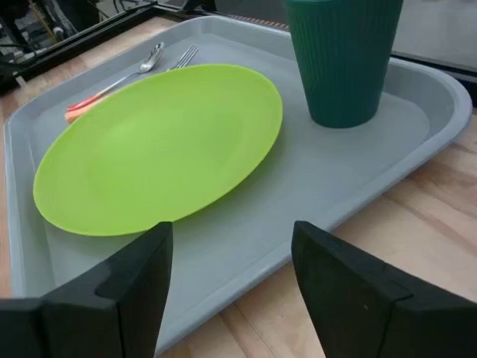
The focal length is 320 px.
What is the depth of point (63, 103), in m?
0.51
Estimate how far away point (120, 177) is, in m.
0.32
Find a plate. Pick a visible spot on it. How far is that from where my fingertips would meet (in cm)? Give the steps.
Where the fingertips would meet: at (233, 236), depth: about 10.9 cm
Plate: at (164, 144), depth: about 33.5 cm
Ahead = object depth - fingertip depth = 33.5 - 10.9 = 22.6 cm
Right of the fingertips: about -5.0 cm
Down from the fingertips: about -5.7 cm
Distance = sqrt(ahead^2 + right^2 + down^2) = sqrt(22.6^2 + (-5.0)^2 + (-5.7)^2) = 23.8 cm
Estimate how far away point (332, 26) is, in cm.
21.7
